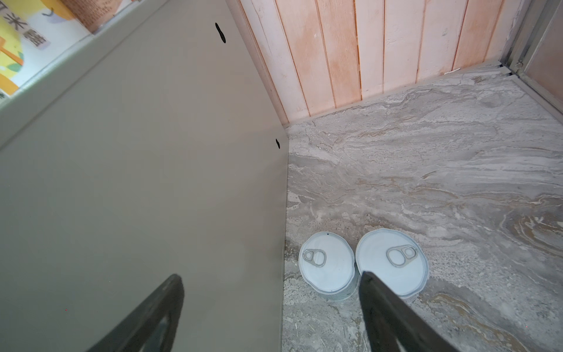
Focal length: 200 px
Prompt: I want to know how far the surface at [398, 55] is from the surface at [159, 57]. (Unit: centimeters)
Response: Roughly 49.3cm.

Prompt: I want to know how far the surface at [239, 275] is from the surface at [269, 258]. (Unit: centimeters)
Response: Roughly 8.3cm.

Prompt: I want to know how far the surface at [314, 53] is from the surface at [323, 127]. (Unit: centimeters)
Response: Roughly 16.1cm.

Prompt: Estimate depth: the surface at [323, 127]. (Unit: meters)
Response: Roughly 0.493m.

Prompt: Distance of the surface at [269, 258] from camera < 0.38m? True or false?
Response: True.

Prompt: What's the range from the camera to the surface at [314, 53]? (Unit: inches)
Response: Roughly 17.8in.

